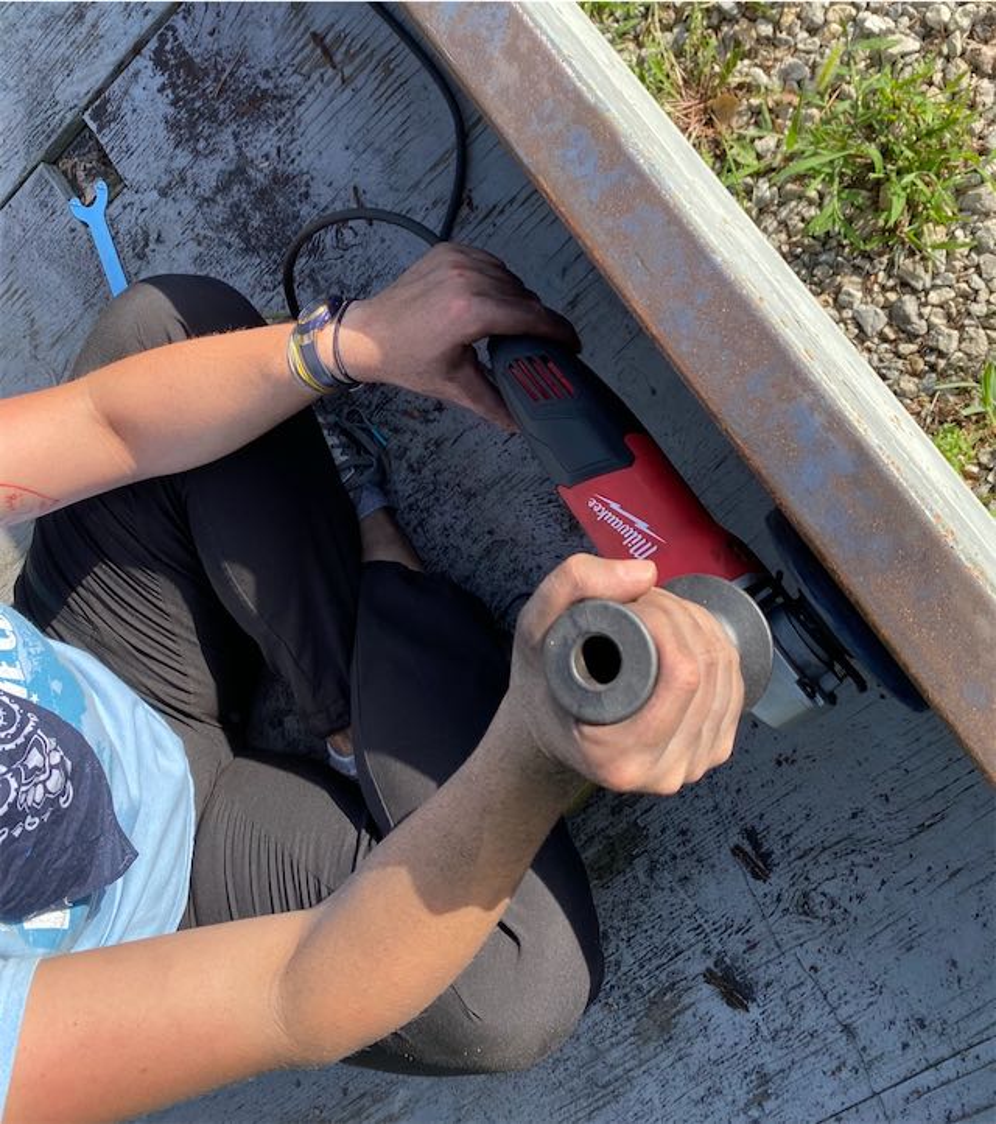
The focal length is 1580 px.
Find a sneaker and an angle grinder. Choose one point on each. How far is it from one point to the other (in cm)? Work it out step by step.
Sneaker: at (358, 456), depth ≈ 129.0 cm
Angle grinder: at (682, 558), depth ≈ 98.0 cm
Gap in the image plane ≈ 24.2 cm
Depth gap = 129.0 - 98.0 = 31.0 cm
Straight-line distance = √(gap in the image plane² + depth gap²) = √(24.2² + 31.0²) = 39.3 cm
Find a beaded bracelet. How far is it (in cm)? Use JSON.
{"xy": [312, 354], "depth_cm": 109.1}
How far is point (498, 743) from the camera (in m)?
0.86
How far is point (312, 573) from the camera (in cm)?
116.8
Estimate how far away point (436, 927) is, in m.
0.91
